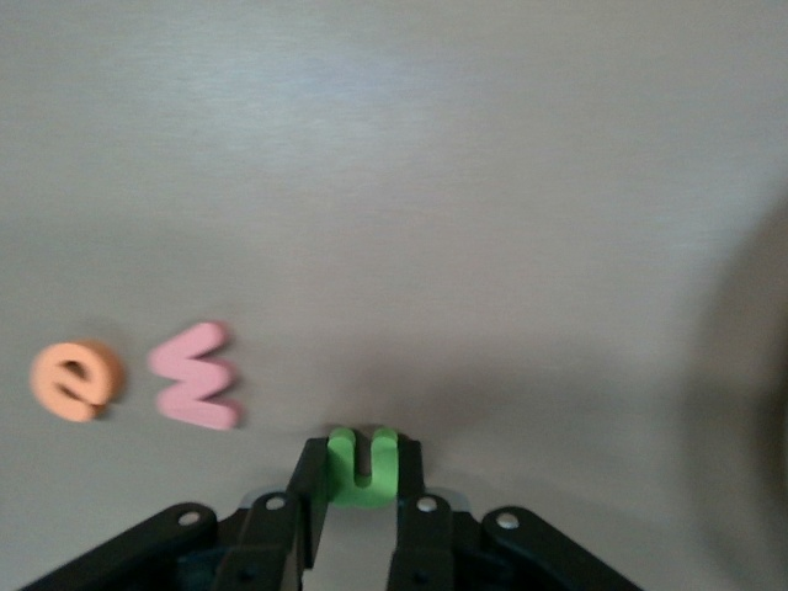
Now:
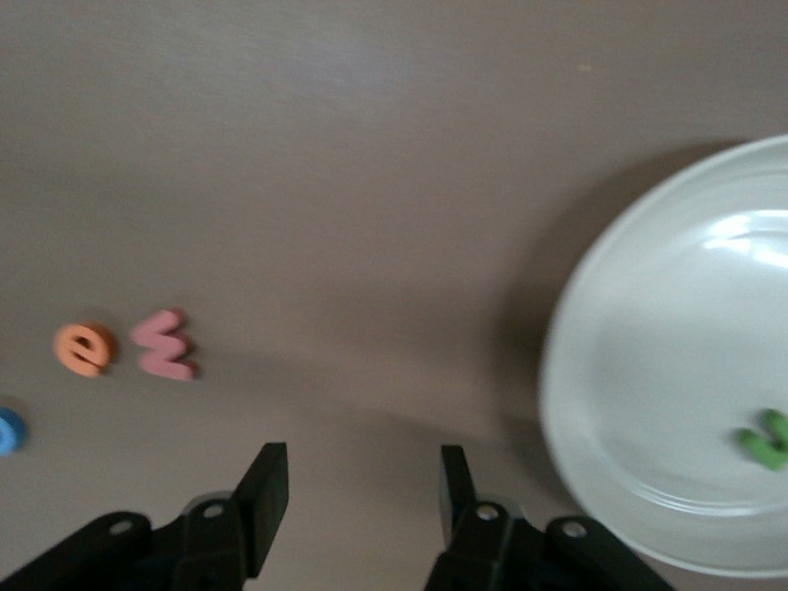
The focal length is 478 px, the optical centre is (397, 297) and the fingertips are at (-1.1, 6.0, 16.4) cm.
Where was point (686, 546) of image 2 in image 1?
out of view
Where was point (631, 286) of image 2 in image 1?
out of view
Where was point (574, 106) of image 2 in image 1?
out of view
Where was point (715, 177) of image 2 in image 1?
out of view
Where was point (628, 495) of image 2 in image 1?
out of view
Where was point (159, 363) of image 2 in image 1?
[188, 402]
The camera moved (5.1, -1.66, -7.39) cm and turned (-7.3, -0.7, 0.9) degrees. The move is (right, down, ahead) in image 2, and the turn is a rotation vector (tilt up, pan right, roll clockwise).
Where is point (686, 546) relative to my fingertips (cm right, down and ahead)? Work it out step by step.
In image 1: out of view, so can't triangulate
Depth ~ 22.9 cm
Right of the camera ~ 14.0 cm
Down from the camera ~ 12.1 cm
From the fingertips = (right, down, depth) - fingertips = (14.0, 12.1, 22.9) - (-1.1, 6.0, 16.4) = (15.1, 6.1, 6.5) cm
Between the fingers? no
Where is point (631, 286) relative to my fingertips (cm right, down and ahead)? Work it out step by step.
In image 1: out of view, so can't triangulate
Depth ~ 21.0 cm
Right of the camera = (x - centre x) * depth / focal length = (631 - 397) * 21.0 / 478 = 10.3 cm
Down from the camera = (y - centre y) * depth / focal length = (286 - 297) * 21.0 / 478 = -0.5 cm
From the fingertips = (right, down, depth) - fingertips = (10.3, -0.5, 21.0) - (-1.1, 6.0, 16.4) = (11.4, -6.5, 4.6) cm
Between the fingers? no
